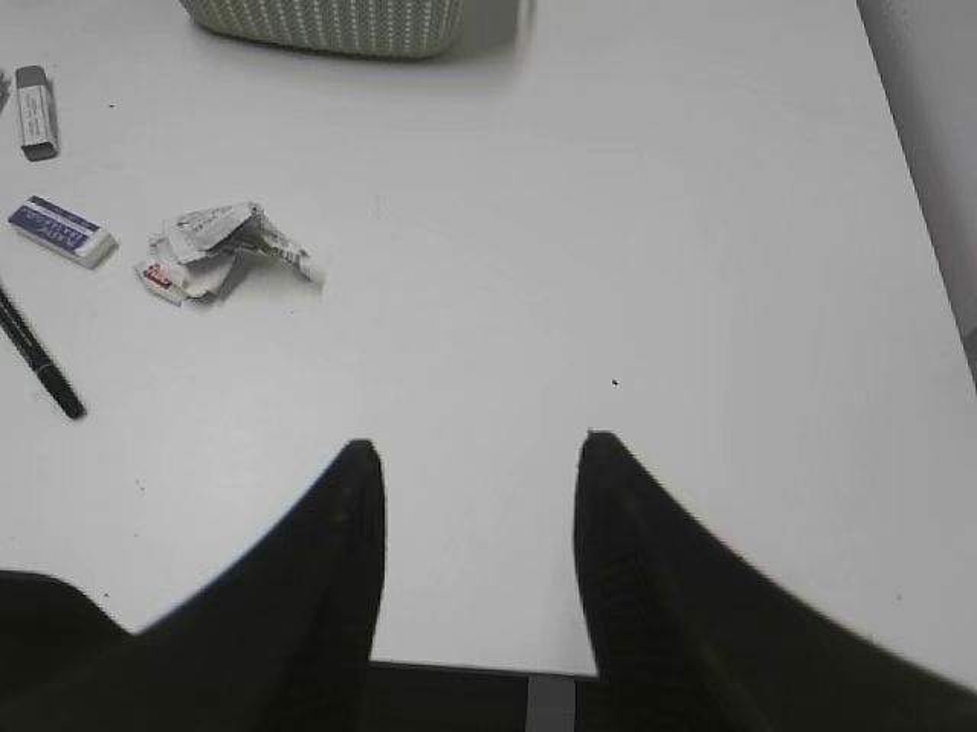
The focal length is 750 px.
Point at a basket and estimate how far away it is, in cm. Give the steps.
Position in the image: (394, 29)
Endpoints: (208, 28), (458, 28)
Apparent span = 458 - 208 = 250 px
Real span ≈ 15.2 cm
Distance = focal length * real span / apparent span = 750 * 15.2 / 250 = 45.6 cm
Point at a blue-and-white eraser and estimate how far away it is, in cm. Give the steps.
Position in the image: (49, 224)
Endpoints: (17, 209), (106, 253)
Apparent span = sqrt((106 - 17)^2 + (253 - 209)^2) = 99 px
Real span ≈ 5.0 cm
Distance = focal length * real span / apparent span = 750 * 5.0 / 99 = 37.9 cm
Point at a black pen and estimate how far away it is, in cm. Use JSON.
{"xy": [38, 362], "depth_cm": 34.0}
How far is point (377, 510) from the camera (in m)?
0.108
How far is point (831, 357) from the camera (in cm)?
38.4
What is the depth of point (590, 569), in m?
0.110
